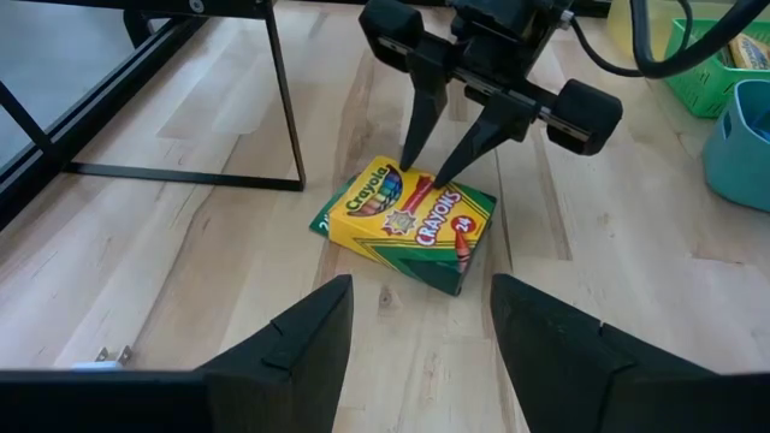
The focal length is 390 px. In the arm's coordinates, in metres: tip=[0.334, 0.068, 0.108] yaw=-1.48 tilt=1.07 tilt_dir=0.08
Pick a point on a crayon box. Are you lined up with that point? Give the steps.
Crayon box: pixel (407, 223)
Going straight down, the gripper lands at: (404, 414)
Error right in the image ≈ 0.004 m
Error up in the image ≈ 0.110 m
Image right, in the arm's axes = (cos(yaw), sin(yaw)) = (cos(-1.48), sin(-1.48)) = (0.091, -0.996)
Image up, in the arm's axes = (-sin(yaw), cos(yaw)) = (0.996, 0.091)
Move = error right × image right + error up × image up = 0.004 × (0.091, -0.996) + 0.110 × (0.996, 0.091) = (0.110, 0.006) m
New position = tip + move = (0.334, 0.068) + (0.110, 0.006) = (0.444, 0.074) m
Length of the move = √(0.110² + 0.006²) = 0.110 m
Lined up (within 0.02 m)? 0.110 ≥ 0.02, so no
